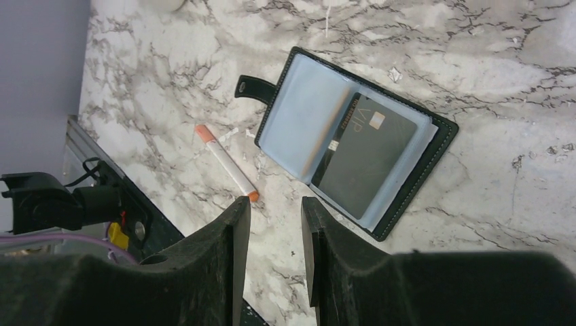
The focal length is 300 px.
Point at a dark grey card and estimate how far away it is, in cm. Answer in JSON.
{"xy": [375, 132], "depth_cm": 21.6}
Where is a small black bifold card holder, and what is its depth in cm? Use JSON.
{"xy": [354, 139], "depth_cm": 22.6}
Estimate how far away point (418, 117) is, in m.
0.197
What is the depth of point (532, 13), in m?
0.171
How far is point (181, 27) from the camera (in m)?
0.379
